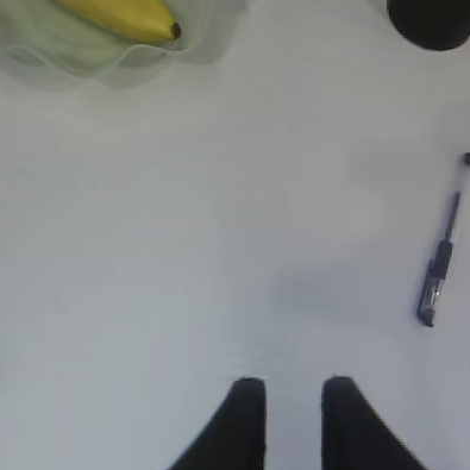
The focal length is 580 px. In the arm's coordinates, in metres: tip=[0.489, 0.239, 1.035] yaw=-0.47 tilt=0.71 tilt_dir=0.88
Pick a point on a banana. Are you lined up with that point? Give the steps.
Banana: at (142, 20)
Where the gripper would land, going straight down: (209, 448)
Error right in the image ≈ -0.064 m
Error up in the image ≈ 0.284 m
Image right, in the arm's axes = (cos(yaw), sin(yaw)) = (cos(-0.47), sin(-0.47)) = (0.892, -0.453)
Image up, in the arm's axes = (-sin(yaw), cos(yaw)) = (0.453, 0.892)
Move = error right × image right + error up × image up = -0.064 × (0.892, -0.453) + 0.284 × (0.453, 0.892) = (0.072, 0.282) m
New position = tip + move = (0.489, 0.239) + (0.072, 0.282) = (0.561, 0.521) m
Length of the move = √(0.072² + 0.282²) = 0.291 m
Lined up (within 0.02 m)? 0.291 ≥ 0.02, so no
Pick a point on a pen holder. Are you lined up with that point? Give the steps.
Pen holder: at (438, 24)
Where the gripper would land, going straight down: (209, 448)
Error right in the image ≈ 0.166 m
Error up in the image ≈ 0.331 m
Image right, in the arm's axes = (cos(yaw), sin(yaw)) = (cos(-0.47), sin(-0.47)) = (0.892, -0.453)
Image up, in the arm's axes = (-sin(yaw), cos(yaw)) = (0.453, 0.892)
Move = error right × image right + error up × image up = 0.166 × (0.892, -0.453) + 0.331 × (0.453, 0.892) = (0.298, 0.220) m
New position = tip + move = (0.489, 0.239) + (0.298, 0.220) = (0.787, 0.459) m
Length of the move = √(0.298² + 0.220²) = 0.370 m
Lined up (within 0.02 m)? 0.370 ≥ 0.02, so no
